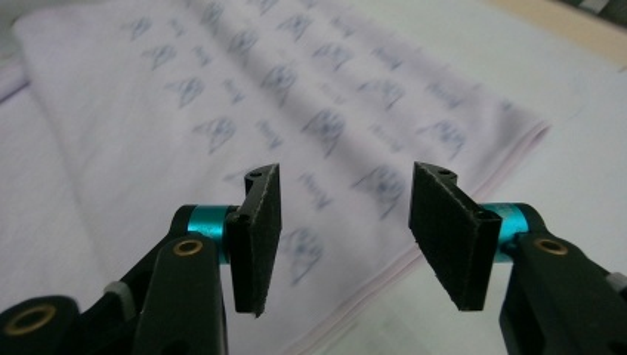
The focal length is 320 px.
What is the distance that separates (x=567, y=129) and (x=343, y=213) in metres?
0.166

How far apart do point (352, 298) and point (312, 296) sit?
0.022m

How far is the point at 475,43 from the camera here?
26.5cm

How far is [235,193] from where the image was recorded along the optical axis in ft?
0.673

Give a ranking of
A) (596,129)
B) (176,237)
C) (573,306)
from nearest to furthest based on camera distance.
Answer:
(573,306)
(176,237)
(596,129)

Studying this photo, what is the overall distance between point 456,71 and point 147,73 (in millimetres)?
251

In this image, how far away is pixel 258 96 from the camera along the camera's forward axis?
245mm

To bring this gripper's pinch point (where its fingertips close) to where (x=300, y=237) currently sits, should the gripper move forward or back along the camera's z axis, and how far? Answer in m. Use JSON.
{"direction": "forward", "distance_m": 0.078}

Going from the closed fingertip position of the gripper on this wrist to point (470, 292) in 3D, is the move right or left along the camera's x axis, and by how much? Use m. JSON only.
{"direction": "right", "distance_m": 0.028}

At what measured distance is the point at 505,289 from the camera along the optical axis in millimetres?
170

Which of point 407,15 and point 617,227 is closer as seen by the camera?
point 617,227

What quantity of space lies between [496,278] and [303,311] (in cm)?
10.6

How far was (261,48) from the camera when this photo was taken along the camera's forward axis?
27.2cm

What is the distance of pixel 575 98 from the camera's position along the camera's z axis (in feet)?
0.759

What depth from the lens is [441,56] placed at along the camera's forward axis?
0.848 feet

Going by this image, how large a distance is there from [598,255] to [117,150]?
1.014ft

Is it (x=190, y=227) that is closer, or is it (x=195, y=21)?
(x=190, y=227)

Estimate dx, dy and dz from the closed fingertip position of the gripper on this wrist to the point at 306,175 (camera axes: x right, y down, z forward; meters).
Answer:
(-0.013, -0.008, 0.098)

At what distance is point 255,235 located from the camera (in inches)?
2.96

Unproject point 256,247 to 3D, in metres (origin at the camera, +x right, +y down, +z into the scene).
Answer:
(-0.013, 0.017, 0.076)

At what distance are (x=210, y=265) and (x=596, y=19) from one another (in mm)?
373

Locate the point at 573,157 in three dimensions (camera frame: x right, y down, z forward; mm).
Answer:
(169, -13, 207)

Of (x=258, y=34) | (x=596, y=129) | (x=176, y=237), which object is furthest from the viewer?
(x=258, y=34)

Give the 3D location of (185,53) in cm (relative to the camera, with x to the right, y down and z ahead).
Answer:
(-11.0, -10.6, 27.6)

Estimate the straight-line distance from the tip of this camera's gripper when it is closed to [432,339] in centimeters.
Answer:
10.3

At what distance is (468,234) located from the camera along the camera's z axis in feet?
0.241
